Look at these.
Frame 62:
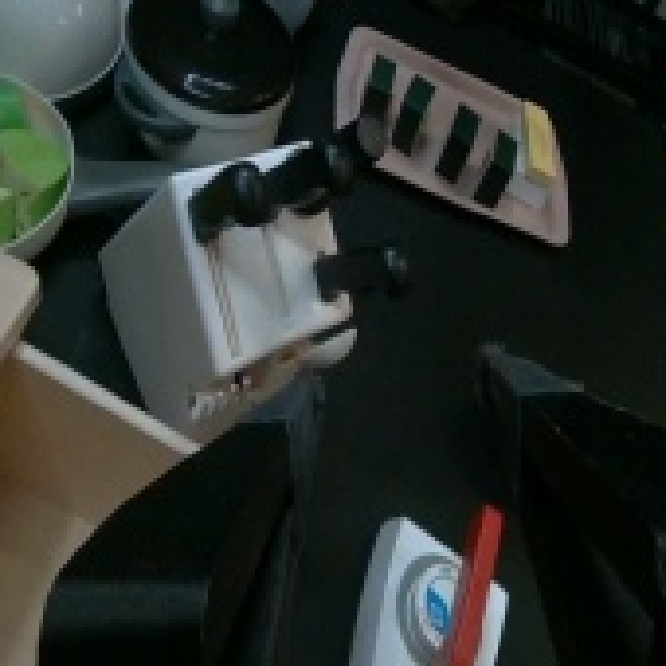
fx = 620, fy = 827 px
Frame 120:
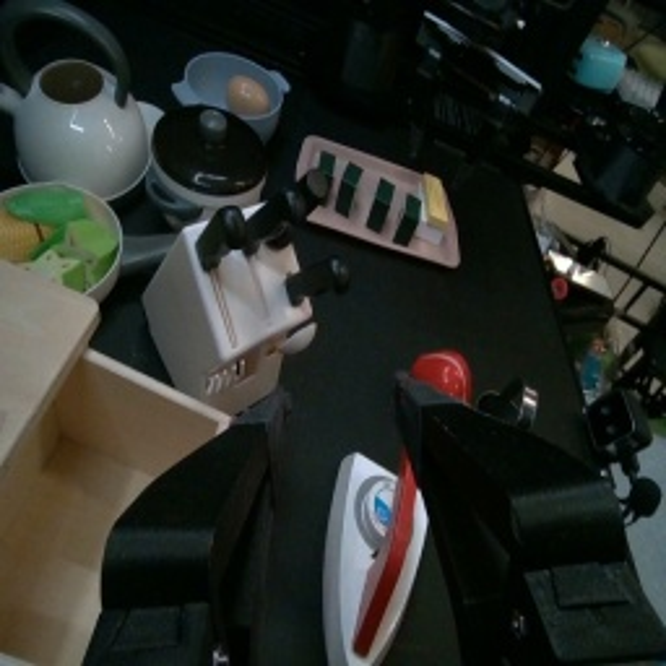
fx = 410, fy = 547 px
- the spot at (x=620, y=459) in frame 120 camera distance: 34 centimeters.
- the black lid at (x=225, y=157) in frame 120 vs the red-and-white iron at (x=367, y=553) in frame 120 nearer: The red-and-white iron.
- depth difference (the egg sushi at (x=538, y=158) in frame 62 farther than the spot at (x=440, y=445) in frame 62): 9 centimeters.
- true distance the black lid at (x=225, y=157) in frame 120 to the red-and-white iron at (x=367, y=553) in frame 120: 24 centimeters.
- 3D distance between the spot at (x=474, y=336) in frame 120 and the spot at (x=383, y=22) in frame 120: 30 centimeters.
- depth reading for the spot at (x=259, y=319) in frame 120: 20 centimeters.
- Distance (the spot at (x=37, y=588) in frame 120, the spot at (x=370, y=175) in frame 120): 39 centimeters.
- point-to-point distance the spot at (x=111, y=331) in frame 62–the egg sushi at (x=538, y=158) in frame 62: 28 centimeters.
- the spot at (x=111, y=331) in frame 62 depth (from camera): 30 centimeters.
